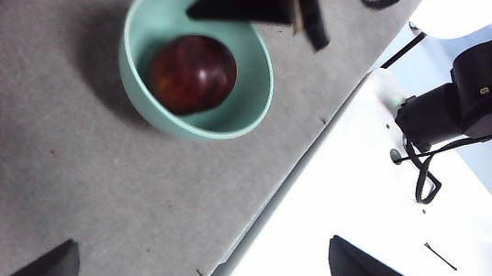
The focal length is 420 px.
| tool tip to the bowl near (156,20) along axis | 231mm |
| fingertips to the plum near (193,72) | 190mm |
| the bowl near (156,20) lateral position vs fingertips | left by 39mm |
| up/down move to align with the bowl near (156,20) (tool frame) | up by 51mm |
